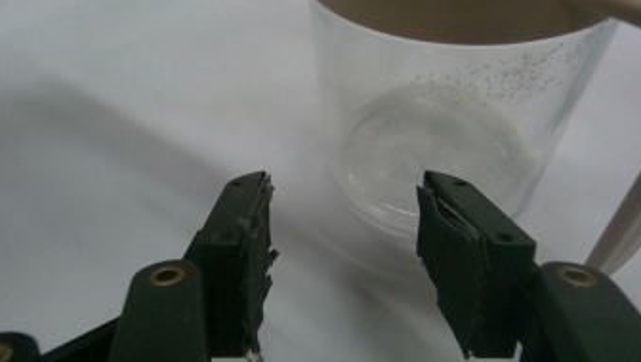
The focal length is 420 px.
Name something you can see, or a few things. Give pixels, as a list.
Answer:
- jar [439,132]

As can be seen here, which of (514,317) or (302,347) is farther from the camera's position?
(302,347)

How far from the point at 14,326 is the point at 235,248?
0.115 metres

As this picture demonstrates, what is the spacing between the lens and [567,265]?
7.0cm

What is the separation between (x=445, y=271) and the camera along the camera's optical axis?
0.287 ft

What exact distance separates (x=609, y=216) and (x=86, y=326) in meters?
0.180

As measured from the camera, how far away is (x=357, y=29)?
0.301 ft

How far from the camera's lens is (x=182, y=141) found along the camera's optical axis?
184 millimetres

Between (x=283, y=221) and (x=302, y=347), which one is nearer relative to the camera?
(x=302, y=347)

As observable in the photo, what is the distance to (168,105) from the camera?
0.201 metres

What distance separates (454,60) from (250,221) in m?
0.053

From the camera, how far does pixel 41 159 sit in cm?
18.4

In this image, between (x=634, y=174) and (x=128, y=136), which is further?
(x=128, y=136)

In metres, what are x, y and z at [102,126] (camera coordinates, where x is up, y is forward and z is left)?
(0.026, 0.195, 0.105)

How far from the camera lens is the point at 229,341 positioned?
74 mm

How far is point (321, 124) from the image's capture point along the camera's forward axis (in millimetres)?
184

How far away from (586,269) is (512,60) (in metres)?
0.043

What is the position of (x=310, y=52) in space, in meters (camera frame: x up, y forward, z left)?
(0.068, 0.220, 0.006)
